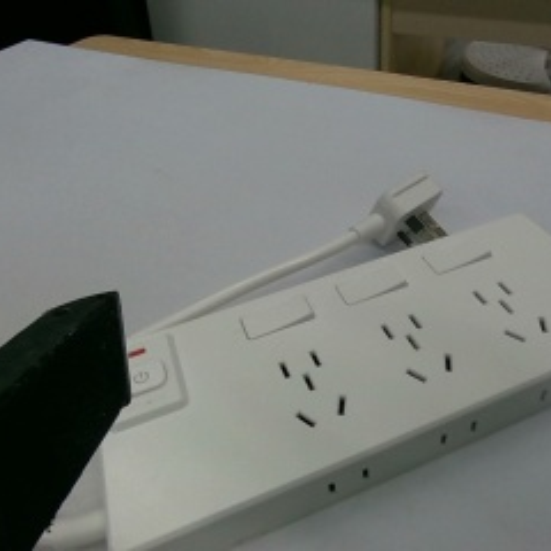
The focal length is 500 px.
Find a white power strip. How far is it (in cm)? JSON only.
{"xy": [313, 389], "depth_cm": 18.1}
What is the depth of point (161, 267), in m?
0.28
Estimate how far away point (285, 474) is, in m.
0.16
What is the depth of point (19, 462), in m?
0.07
